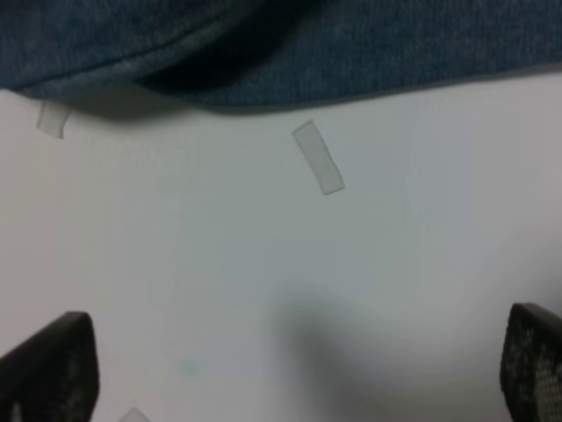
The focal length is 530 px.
> is the gathered denim located at 226,53 left of the jaws
Yes
> In the camera's picture, would you move the gripper up or down to point at the gathered denim located at 226,53?
Up
> Approach-axis distance from fingertips to the gathered denim located at 226,53, please.
0.098 m
